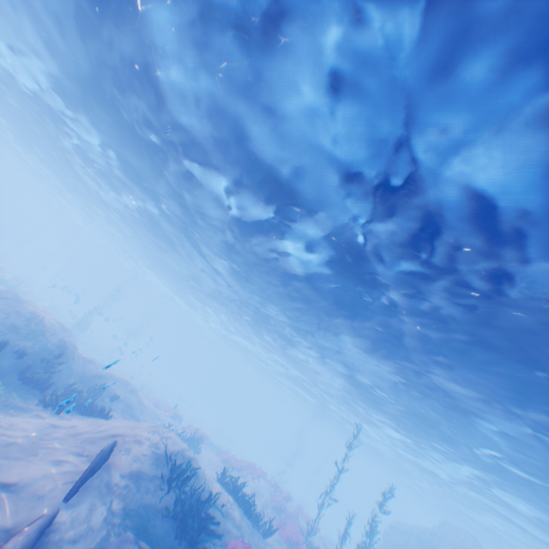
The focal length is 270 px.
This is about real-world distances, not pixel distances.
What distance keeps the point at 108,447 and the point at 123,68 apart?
13901 mm

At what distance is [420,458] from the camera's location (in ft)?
92.9

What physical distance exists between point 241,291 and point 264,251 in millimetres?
8926

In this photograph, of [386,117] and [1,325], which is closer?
[386,117]

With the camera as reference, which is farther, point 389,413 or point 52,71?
point 389,413

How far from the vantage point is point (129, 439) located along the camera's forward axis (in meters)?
10.0

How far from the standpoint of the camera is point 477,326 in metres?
9.73

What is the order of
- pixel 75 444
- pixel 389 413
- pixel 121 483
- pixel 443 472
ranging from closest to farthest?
pixel 121 483 → pixel 75 444 → pixel 389 413 → pixel 443 472

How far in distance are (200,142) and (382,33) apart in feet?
27.2

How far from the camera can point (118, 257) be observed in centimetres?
6153

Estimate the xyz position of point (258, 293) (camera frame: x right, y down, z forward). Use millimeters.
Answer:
(-1243, 1512, 21500)

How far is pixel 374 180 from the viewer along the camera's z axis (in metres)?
7.97

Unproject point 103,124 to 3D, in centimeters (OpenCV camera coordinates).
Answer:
(-1014, -887, 1627)

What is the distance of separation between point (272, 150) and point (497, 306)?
8872 mm

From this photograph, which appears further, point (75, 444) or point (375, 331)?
point (375, 331)

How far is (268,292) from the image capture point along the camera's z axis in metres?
20.1

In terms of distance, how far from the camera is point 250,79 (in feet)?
26.3

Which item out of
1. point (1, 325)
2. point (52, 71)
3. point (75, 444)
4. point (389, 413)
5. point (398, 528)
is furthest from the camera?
point (398, 528)

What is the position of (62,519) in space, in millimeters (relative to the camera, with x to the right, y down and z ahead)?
(-4997, 5764, 6461)

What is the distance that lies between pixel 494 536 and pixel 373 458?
17.5m

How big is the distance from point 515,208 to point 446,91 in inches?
122

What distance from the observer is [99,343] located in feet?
133

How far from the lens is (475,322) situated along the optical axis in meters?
9.66
